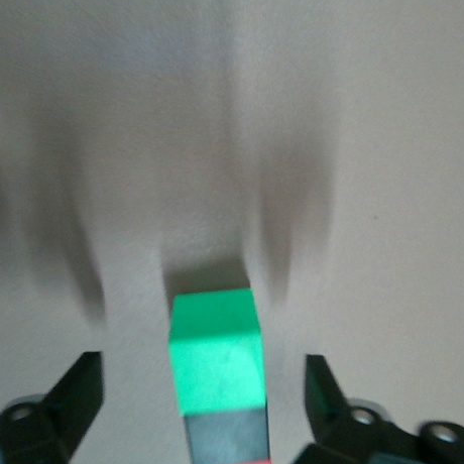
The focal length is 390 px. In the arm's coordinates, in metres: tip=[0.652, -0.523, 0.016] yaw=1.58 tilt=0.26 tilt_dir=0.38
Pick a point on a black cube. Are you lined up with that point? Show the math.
Black cube: pixel (226, 436)
Spot straight below the gripper: (204, 383)
Offset right in the image ≈ 0.008 m
Offset up in the image ≈ -0.008 m
Image right, in the arm's axes = (cos(yaw), sin(yaw)) = (cos(1.58), sin(1.58)) = (-0.009, 1.000)
Image up, in the arm's axes = (-sin(yaw), cos(yaw)) = (-1.000, -0.009)
Move = offset right × image right + offset up × image up = 0.008 × (-0.009, 1.000) + (-0.008) × (-1.000, -0.009) = (0.008, 0.008) m
New position = tip + move = (0.652, -0.523) + (0.008, 0.008) = (0.660, -0.515) m
Distance to move = √(0.008² + 0.008²) = 0.011 m
Lined up (within 0.02 m)? 0.011 < 0.02, so yes
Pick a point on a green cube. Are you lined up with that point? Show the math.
Green cube: pixel (217, 352)
Spot straight below the gripper: (204, 383)
Offset right in the image ≈ 0.005 m
Offset up in the image ≈ 0.030 m
Image right, in the arm's axes = (cos(yaw), sin(yaw)) = (cos(1.58), sin(1.58)) = (-0.009, 1.000)
Image up, in the arm's axes = (-sin(yaw), cos(yaw)) = (-1.000, -0.009)
Move = offset right × image right + offset up × image up = 0.005 × (-0.009, 1.000) + 0.030 × (-1.000, -0.009) = (-0.030, 0.005) m
New position = tip + move = (0.652, -0.523) + (-0.030, 0.005) = (0.622, -0.518) m
Distance to move = √((-0.030)² + 0.005²) = 0.030 m
Lined up (within 0.02 m)? 0.030 ≥ 0.02, so no
